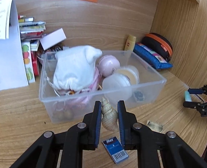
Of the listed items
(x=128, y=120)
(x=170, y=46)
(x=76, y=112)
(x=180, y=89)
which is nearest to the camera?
(x=128, y=120)

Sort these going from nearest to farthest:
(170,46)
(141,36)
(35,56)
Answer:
(35,56), (170,46), (141,36)

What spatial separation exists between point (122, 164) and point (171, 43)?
0.498 metres

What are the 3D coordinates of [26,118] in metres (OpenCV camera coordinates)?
(-0.154, 0.072, 0.179)

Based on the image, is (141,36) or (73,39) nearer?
(73,39)

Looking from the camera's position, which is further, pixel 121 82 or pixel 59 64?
pixel 121 82

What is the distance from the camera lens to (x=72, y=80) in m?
0.191

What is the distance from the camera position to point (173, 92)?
13.13 inches

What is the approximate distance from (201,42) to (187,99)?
25.2cm

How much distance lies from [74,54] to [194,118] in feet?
1.201

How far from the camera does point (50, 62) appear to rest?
26.6 centimetres

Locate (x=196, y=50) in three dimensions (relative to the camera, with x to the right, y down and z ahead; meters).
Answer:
(0.371, -0.127, 0.319)

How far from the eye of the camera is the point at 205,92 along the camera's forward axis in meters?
0.240

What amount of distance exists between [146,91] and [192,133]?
7.08 inches

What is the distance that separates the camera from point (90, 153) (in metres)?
0.158

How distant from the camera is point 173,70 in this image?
1.449 ft

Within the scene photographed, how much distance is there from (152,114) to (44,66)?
26.5cm

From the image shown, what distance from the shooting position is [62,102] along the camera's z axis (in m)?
0.155

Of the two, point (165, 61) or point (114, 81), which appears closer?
point (114, 81)

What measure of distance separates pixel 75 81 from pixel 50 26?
23.9cm

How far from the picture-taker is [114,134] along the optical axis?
7.68 inches

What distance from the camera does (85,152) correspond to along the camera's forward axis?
15.9 centimetres

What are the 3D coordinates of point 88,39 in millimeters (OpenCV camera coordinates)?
(-59, -165, 391)
